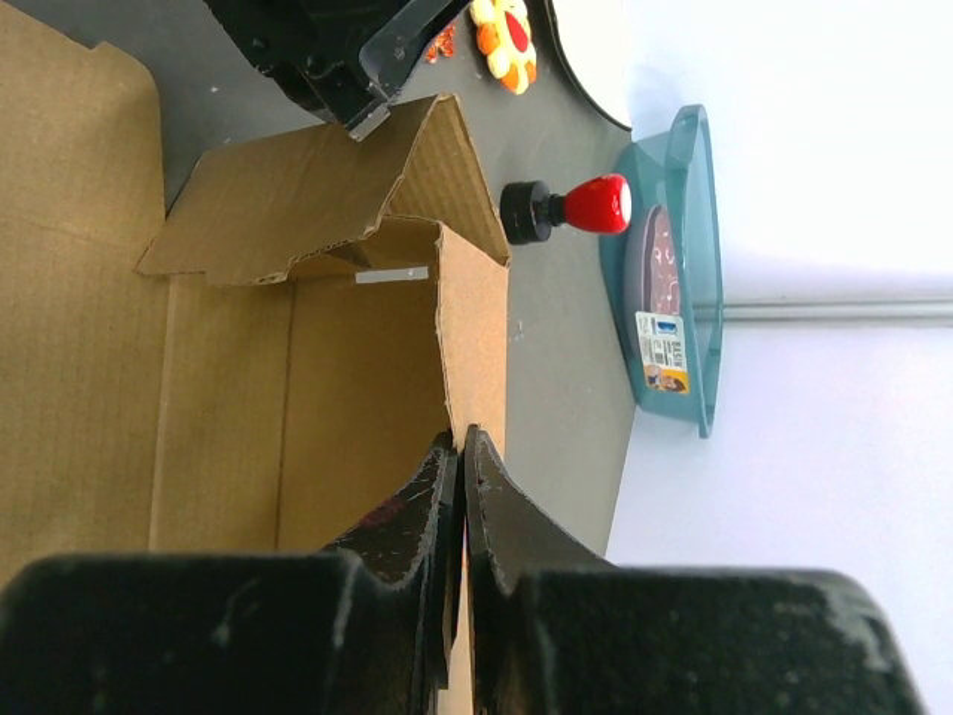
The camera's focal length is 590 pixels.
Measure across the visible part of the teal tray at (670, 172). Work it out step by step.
Actual span ≈ 31.9 cm
Edges: (652, 137), (672, 418)
Span in pixels = √((672 − 652)² + (418 − 137)²) = 282 px
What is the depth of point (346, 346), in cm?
19.8
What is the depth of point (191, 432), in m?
0.178
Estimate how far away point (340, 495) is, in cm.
19.4
